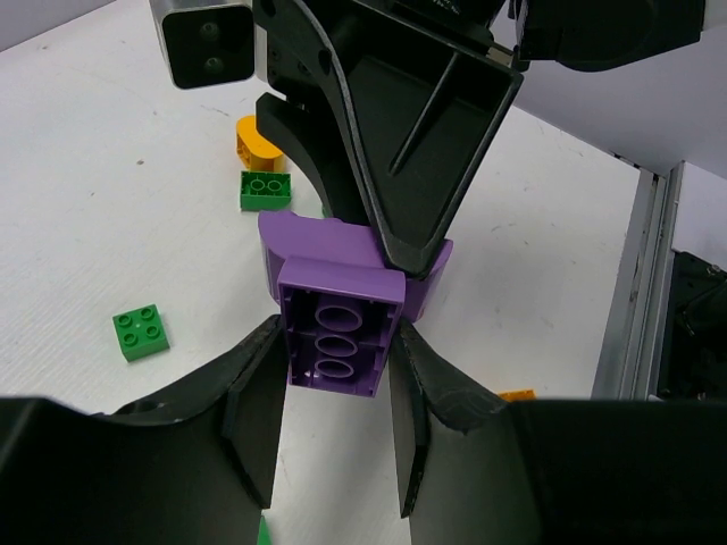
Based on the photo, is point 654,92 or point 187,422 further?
point 654,92

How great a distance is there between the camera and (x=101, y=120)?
1.499 feet

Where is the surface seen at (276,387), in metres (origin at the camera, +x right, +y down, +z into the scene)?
(-0.021, 0.030, 0.121)

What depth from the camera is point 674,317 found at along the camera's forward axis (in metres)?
0.459

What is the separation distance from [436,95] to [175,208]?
0.334 m

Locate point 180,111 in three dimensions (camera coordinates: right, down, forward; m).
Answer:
(-0.191, -0.181, 0.485)

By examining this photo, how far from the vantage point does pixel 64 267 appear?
0.366 metres

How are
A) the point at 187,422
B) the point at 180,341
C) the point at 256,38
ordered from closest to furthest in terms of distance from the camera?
the point at 187,422 < the point at 256,38 < the point at 180,341

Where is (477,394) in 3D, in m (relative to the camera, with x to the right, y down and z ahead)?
(0.023, 0.022, 0.083)

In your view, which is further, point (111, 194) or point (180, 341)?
point (111, 194)

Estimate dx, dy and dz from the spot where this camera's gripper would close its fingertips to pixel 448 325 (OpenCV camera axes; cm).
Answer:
(9.1, 2.8, 26.0)

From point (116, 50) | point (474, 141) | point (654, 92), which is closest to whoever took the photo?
point (474, 141)

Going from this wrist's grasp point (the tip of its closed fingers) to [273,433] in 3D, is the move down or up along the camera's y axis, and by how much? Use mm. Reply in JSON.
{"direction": "down", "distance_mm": 24}

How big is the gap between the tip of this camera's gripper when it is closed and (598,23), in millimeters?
174

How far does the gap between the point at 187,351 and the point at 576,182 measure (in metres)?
0.493

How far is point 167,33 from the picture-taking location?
0.191 meters

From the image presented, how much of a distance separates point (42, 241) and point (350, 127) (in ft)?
1.148

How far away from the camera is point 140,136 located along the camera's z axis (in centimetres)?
45.6

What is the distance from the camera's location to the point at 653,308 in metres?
0.469

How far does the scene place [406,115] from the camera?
15.0 centimetres

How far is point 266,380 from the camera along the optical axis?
4.30 inches

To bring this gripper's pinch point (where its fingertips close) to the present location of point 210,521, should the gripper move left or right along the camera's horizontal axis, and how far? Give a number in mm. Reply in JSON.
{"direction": "left", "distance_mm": 19}

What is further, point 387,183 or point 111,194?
point 111,194

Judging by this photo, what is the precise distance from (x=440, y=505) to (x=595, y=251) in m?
0.509

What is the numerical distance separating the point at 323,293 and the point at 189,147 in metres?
0.399

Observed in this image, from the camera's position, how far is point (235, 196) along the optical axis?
0.439 meters

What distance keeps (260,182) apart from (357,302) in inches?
12.99
